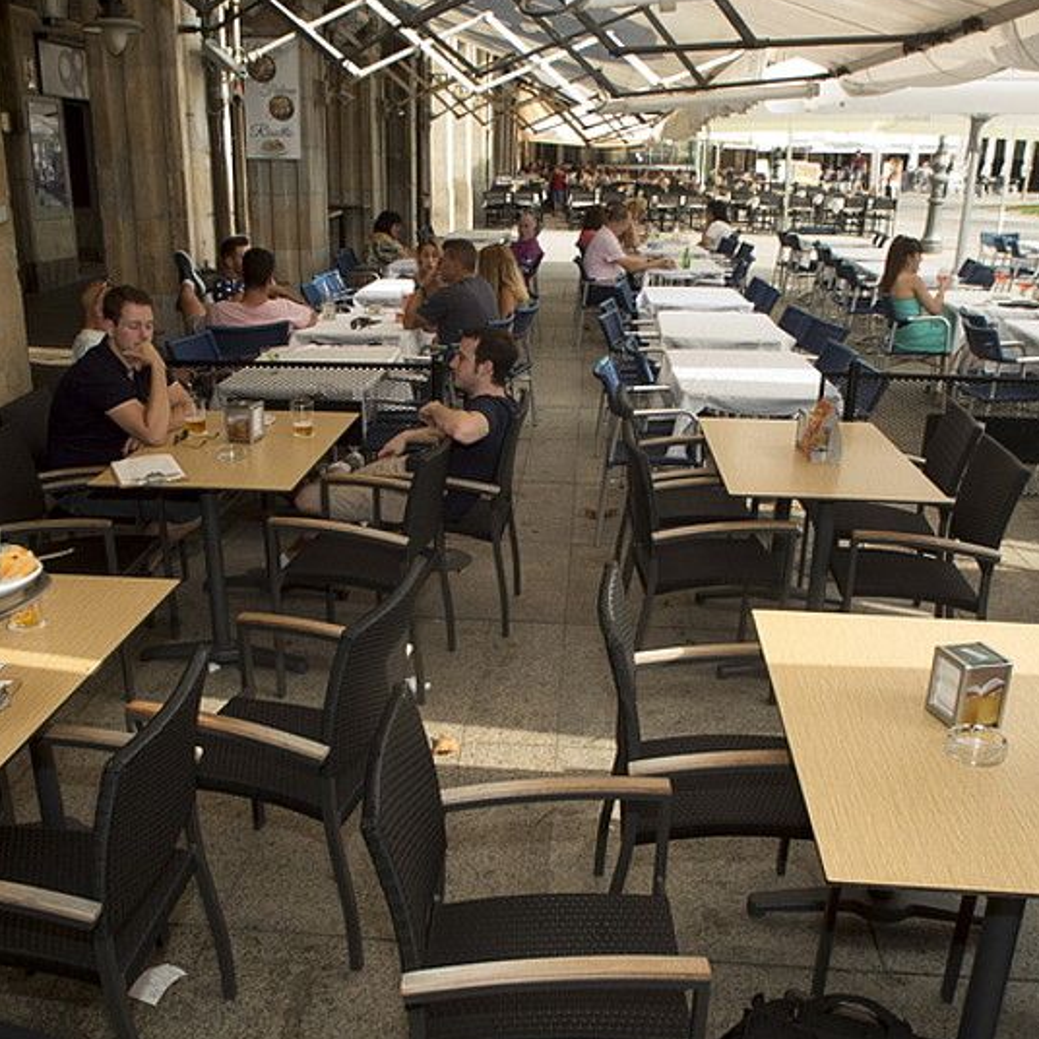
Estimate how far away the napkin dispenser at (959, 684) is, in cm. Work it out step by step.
Edge pixels: (928, 671), (1012, 671)
Physical size ≈ 19.3 cm
Size in pixels = 1012 − 928 = 84 px
Focal length ≈ 1170 px
Distance = focal length × physical size / size in pixels = 1170 × 19.3 / 84 = 268.8 cm
